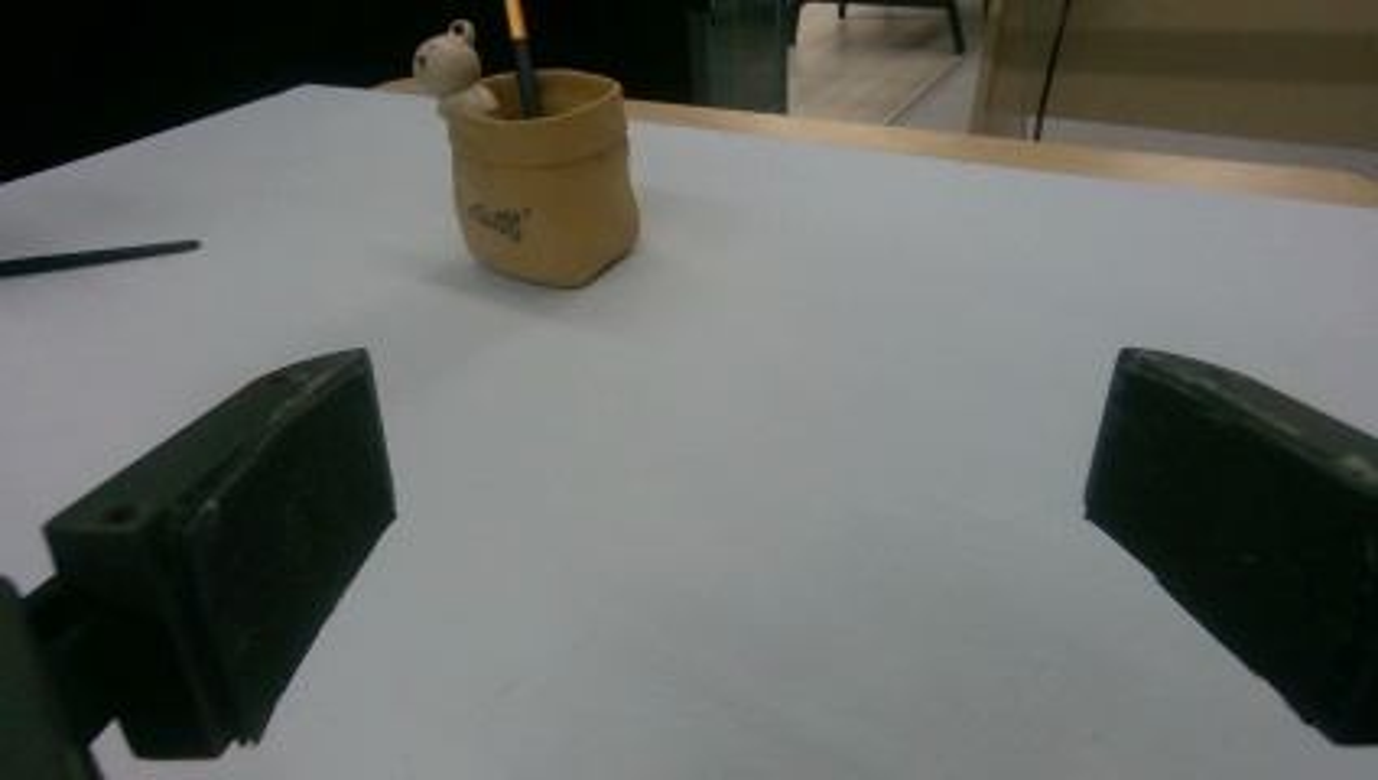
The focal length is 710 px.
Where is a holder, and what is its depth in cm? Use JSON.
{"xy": [544, 180], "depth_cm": 29.0}
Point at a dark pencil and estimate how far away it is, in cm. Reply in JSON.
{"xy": [99, 255], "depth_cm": 38.4}
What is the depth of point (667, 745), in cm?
15.7
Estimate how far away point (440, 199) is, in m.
0.419
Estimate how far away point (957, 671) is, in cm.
16.4
